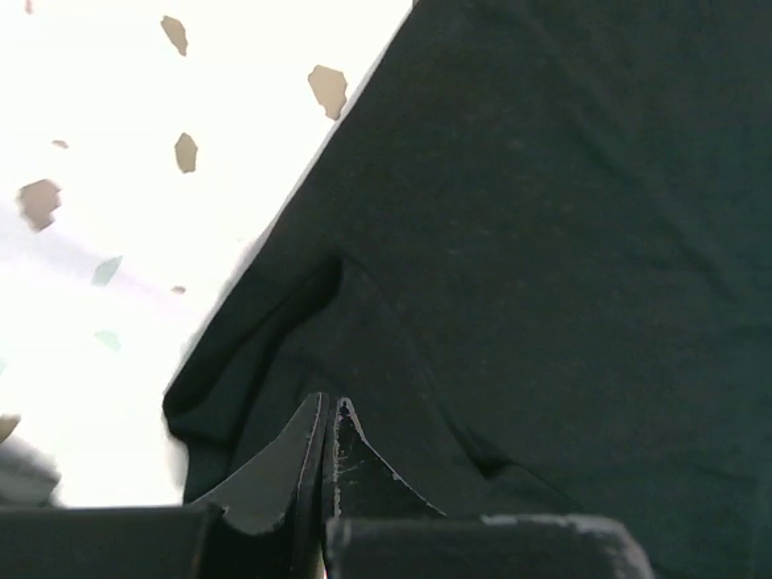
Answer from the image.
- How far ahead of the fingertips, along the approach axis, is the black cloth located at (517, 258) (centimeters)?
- 10.3 cm
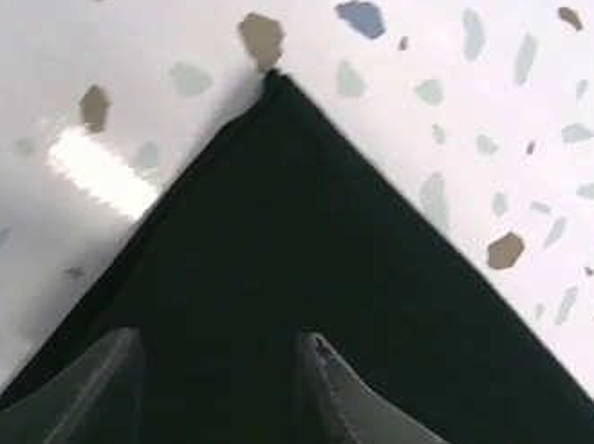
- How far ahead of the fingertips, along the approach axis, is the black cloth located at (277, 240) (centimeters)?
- 7.4 cm
